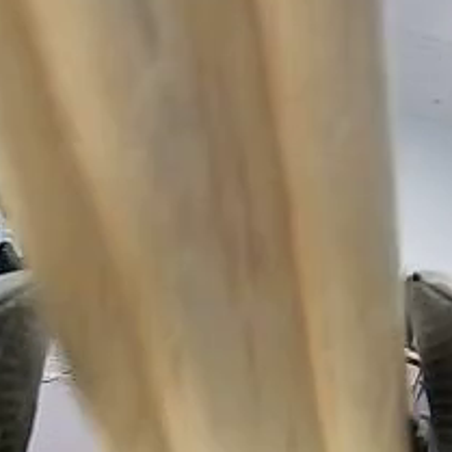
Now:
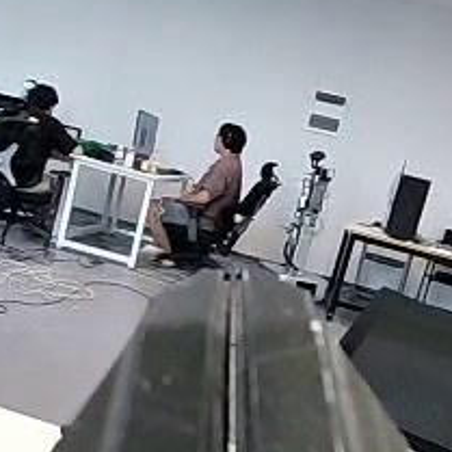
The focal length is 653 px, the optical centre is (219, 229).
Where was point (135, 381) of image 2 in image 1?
on the gripper
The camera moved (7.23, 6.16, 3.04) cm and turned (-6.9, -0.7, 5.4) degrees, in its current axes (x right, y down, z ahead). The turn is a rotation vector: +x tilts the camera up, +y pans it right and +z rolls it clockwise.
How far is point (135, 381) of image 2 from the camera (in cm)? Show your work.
In image 1: it moves with the camera, so can't triangulate
Depth: about 6.8 cm
